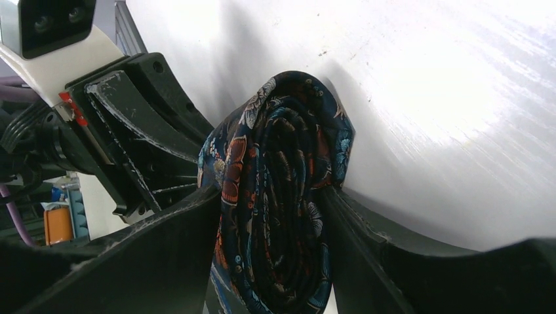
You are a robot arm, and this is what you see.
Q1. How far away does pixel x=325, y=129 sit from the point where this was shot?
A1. 13.3 centimeters

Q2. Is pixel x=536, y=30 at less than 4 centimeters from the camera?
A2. no

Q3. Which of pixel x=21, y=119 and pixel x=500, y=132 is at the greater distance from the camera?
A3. pixel x=21, y=119

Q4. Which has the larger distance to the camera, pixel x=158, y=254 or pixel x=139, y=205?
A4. pixel x=139, y=205

